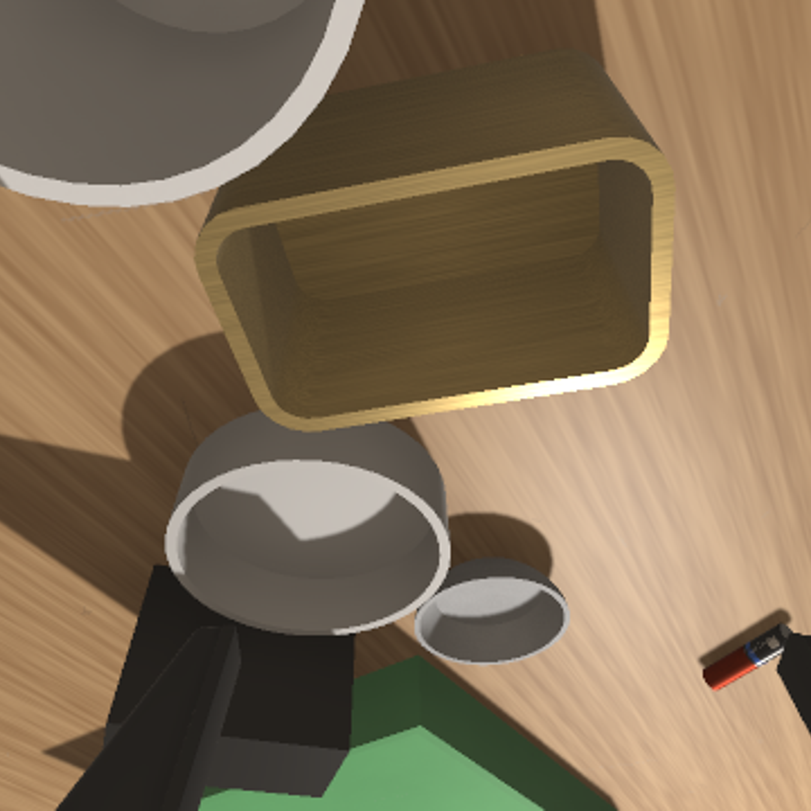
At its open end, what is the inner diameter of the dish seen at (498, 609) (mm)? 55
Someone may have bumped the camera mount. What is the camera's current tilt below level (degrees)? 49
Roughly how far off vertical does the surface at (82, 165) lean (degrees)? 0
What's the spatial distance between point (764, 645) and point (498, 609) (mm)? 118
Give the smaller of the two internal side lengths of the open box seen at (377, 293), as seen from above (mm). 46
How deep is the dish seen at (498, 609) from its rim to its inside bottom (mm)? 13
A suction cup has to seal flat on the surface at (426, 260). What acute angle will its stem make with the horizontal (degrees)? 90
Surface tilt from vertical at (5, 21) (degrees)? 0
